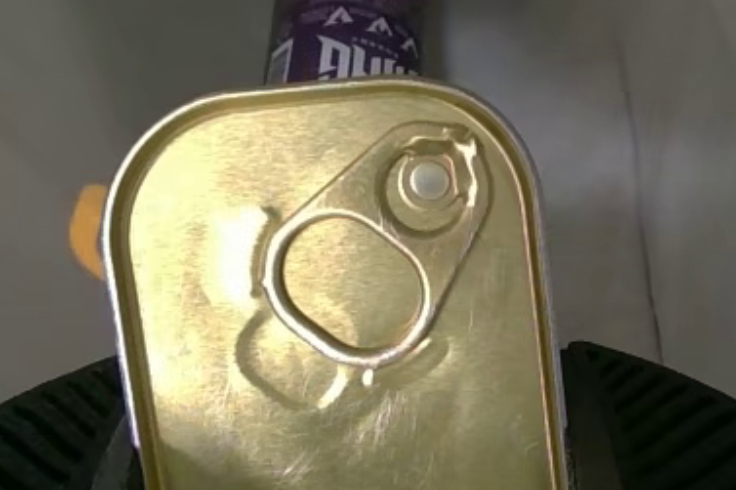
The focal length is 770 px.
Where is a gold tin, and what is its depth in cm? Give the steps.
Position in the image: (330, 299)
Opposite edges: (143, 463), (558, 414)
Apparent span = √((558 − 143)² + (463 − 414)²) = 418 px
True span ≈ 5.2 cm
Depth = focal length × true span ÷ apparent span = 770 × 5.2 ÷ 418 = 9.6 cm
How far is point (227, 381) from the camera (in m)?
0.094
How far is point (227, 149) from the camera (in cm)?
9.4
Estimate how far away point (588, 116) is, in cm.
29.6
